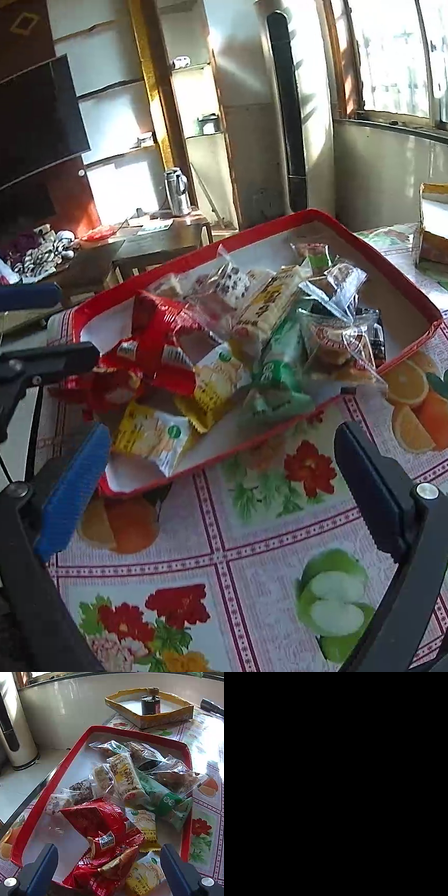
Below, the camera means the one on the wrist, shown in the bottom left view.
depth from camera for the long yellow bar at column 126, row 779
[meters] Return JSON.
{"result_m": 0.258}
How far is the dark can at column 150, row 705 from the red tray at column 41, row 802, in meters? Return JSON.
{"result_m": 0.399}
Can you tell if the surface at column 8, row 694 is more than 3 metres away from the camera? Return JSON.
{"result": false}
Figure out the depth difference between the dark can at column 150, row 705 and the closer red tray at column 41, row 802
[meters] Return JSON.
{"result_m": 0.229}
Please tell me the depth of the surface at column 99, row 831 as seen from the camera. [meters] Return JSON.
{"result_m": 0.184}
Judging from the image, how far is the long yellow bar at column 126, row 779 from the surface at column 34, row 723, in meters? Return JSON.
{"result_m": 2.031}
Camera-to-surface at column 176, row 810 range, in meters? Return JSON.
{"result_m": 0.217}
Tell me how far it is between the surface at column 8, row 694 and the surface at column 99, row 831. [meters] Return JSON.
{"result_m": 1.859}
